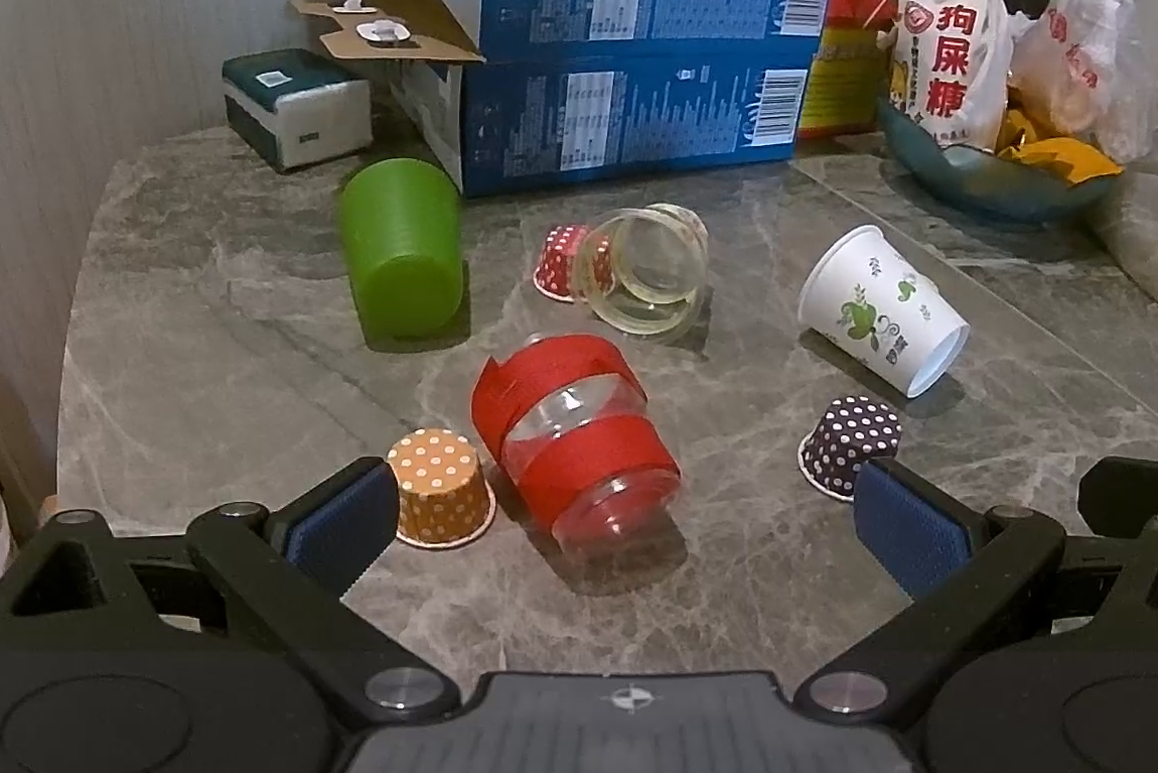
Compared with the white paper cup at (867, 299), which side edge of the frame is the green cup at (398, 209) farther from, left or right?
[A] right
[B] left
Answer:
A
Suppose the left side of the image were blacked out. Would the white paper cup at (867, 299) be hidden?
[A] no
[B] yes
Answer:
A
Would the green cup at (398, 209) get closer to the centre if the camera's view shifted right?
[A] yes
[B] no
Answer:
B
